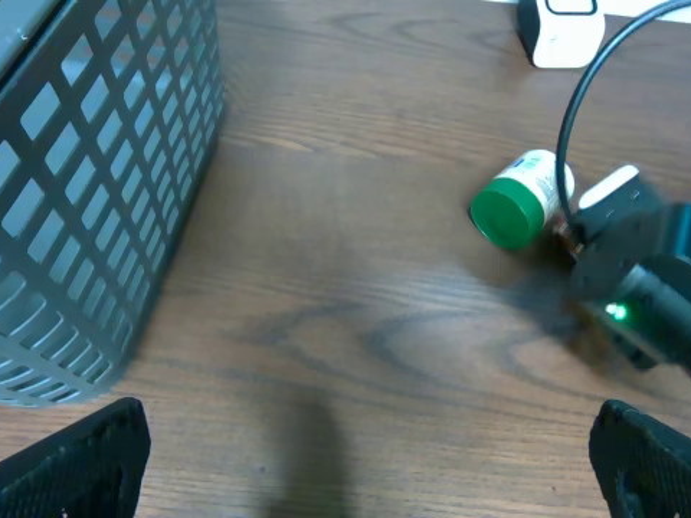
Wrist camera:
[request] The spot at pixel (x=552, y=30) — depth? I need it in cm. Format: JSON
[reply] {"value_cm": 58.5}
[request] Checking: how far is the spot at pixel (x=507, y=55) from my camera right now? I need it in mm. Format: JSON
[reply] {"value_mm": 628}
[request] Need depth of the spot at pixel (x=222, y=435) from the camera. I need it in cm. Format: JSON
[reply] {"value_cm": 36.4}
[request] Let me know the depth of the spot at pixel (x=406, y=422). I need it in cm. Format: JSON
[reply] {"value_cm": 37.5}
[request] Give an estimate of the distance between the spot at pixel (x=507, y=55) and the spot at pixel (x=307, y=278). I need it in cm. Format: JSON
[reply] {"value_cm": 43.6}
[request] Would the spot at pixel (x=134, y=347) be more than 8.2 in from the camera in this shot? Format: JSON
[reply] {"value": true}
